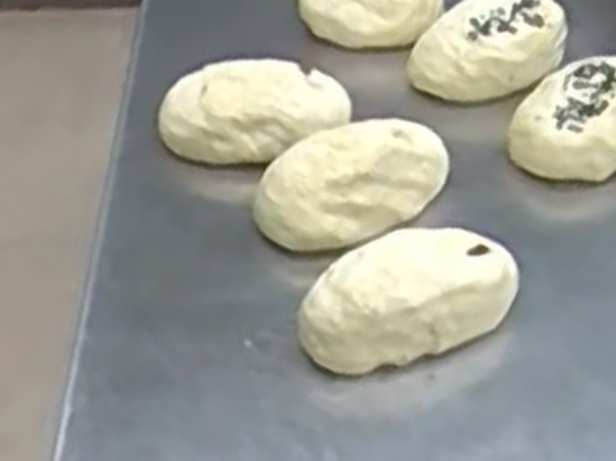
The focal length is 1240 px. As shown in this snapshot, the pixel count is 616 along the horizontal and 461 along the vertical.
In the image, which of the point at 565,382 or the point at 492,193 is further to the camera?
the point at 492,193

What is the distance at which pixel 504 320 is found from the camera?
603 millimetres

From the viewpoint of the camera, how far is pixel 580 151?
0.66 metres

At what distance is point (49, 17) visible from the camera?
2337 mm

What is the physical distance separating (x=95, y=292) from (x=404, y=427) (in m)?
0.18

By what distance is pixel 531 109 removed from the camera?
2.223 feet

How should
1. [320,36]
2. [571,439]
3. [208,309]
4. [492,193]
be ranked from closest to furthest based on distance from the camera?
1. [571,439]
2. [208,309]
3. [492,193]
4. [320,36]

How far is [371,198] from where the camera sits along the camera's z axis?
64.6 centimetres

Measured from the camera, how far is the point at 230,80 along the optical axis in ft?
2.29

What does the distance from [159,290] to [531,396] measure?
19.1 centimetres

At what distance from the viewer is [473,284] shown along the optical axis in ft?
1.89

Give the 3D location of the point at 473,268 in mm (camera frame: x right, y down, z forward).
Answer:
(77, 18, 582)

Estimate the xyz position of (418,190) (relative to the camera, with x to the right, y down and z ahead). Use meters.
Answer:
(0.059, -0.021, 0.660)

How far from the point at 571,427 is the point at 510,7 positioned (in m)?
0.27

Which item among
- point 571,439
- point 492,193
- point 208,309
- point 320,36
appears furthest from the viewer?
point 320,36

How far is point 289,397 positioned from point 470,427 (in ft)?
0.28

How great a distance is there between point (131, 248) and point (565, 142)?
0.24m

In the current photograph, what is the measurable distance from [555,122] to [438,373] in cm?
16.2

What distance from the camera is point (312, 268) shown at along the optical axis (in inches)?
25.60

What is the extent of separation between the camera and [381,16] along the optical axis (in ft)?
2.50

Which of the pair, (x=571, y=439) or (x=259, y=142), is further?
(x=259, y=142)

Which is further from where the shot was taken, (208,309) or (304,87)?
(304,87)

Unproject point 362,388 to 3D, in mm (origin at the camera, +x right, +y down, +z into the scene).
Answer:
(26, 75, 593)
